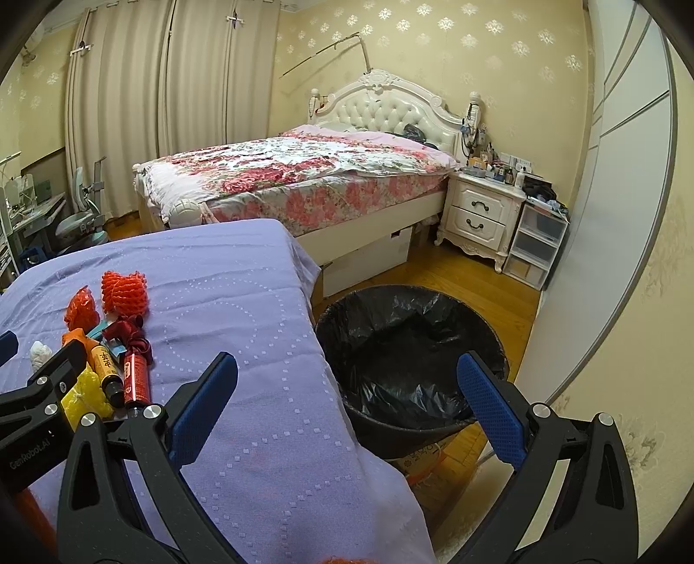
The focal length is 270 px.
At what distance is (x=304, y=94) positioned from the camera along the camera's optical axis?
2.680 meters

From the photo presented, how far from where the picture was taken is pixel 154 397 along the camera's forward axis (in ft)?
0.538

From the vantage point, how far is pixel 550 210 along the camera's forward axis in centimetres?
124.4

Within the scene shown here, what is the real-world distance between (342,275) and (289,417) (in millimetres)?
1136

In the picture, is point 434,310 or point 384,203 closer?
point 434,310

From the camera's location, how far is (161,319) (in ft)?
0.786

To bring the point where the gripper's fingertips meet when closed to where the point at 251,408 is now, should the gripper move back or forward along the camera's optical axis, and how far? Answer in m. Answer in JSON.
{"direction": "forward", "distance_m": 0.046}

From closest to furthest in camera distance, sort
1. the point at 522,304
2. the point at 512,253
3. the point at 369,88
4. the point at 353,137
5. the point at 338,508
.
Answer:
the point at 338,508
the point at 522,304
the point at 512,253
the point at 353,137
the point at 369,88

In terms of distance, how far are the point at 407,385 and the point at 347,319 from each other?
152 millimetres

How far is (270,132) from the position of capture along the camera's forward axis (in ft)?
9.699

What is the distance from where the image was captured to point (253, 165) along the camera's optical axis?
0.931 m

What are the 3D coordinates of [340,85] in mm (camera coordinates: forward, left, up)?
(2325, 84, 2084)

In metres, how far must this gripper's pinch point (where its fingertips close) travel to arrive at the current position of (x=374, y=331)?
0.299

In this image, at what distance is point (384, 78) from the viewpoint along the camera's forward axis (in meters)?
1.895

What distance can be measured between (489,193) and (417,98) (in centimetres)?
108.1

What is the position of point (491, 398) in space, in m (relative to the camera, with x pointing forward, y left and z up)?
(0.076, -0.049, -0.041)

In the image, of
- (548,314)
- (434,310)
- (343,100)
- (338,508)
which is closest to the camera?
(338,508)

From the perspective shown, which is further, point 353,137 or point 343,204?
point 353,137

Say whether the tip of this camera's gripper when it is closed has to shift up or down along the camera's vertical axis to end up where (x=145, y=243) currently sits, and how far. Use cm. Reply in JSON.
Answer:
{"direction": "up", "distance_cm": 10.4}

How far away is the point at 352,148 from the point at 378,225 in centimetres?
67.3

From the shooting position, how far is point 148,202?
0.789 metres

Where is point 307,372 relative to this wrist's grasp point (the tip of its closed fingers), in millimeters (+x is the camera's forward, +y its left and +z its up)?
(79, 34, -39)

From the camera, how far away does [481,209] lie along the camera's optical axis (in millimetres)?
1548

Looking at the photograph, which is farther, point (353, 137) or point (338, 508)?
point (353, 137)

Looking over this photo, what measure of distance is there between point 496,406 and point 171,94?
3181 mm

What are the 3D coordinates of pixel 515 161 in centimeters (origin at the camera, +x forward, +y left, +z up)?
(158.4, -125.5, 88.9)

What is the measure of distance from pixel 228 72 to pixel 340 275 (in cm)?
276.9
